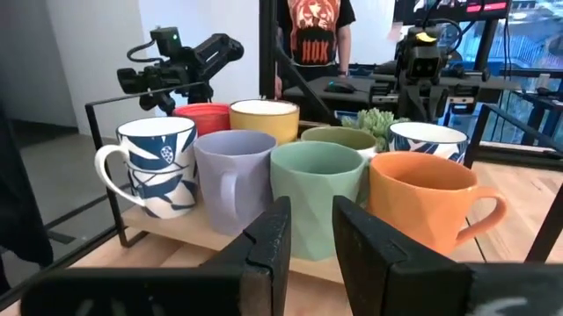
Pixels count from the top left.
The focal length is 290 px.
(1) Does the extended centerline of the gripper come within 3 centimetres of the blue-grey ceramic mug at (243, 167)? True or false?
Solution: false
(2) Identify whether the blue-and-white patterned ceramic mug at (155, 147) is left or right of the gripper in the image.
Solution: left
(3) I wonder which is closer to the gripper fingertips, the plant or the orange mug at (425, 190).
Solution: the orange mug
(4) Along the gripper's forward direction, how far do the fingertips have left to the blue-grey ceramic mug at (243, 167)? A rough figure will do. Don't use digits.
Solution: fifteen centimetres
